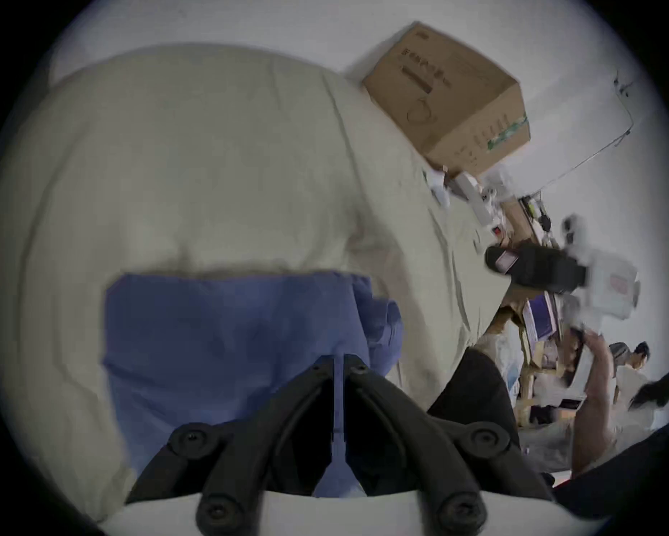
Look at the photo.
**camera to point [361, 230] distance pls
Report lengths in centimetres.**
Around 28.1 cm.

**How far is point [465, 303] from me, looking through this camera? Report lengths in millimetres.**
Point [465, 303] sits about 379 mm away.

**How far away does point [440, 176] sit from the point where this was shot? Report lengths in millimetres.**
I'd say 512 mm.

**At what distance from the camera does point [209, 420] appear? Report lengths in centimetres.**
Approximately 11.3 cm.

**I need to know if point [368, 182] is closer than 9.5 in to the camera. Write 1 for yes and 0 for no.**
0

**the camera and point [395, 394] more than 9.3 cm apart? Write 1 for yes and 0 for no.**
0

